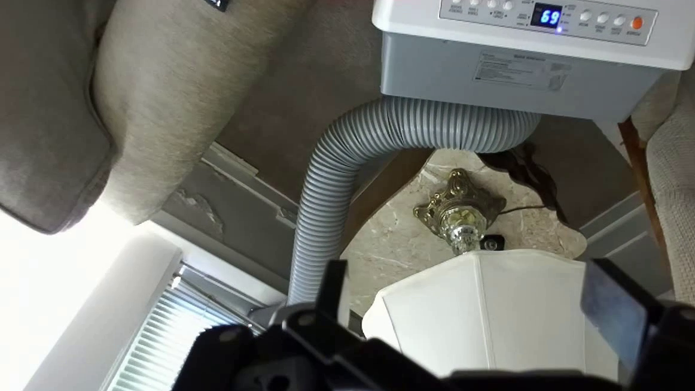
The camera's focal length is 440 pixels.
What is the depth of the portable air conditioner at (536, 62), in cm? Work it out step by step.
True span ~ 47.0 cm
Opposite edges: (382, 62), (692, 62)
Apparent span = 692 - 382 = 310 px
Distance from the camera = focal length * true span / apparent span = 440 * 47.0 / 310 = 66.7 cm
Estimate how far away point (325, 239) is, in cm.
113.7
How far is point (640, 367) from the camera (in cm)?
8.9
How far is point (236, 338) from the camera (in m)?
0.10
